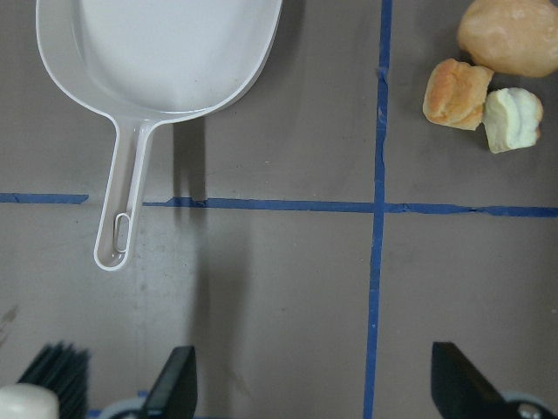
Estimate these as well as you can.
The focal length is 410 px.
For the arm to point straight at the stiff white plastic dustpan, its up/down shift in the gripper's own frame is 158 mm up.
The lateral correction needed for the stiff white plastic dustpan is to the left.
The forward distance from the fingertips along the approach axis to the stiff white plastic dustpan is 200 mm.
